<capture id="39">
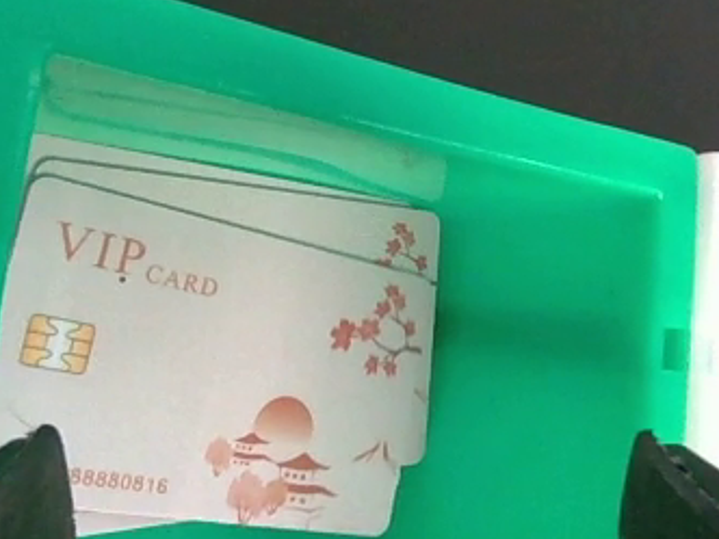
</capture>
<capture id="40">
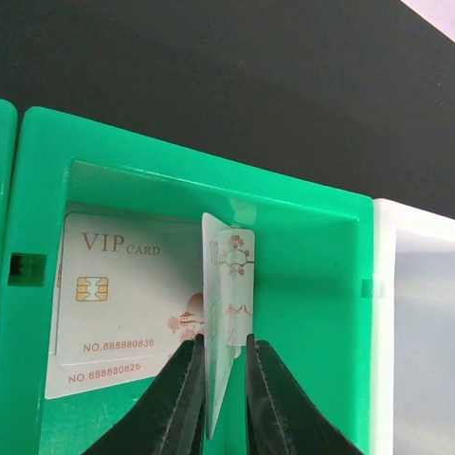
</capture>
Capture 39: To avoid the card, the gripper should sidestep right.
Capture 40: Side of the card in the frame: left.
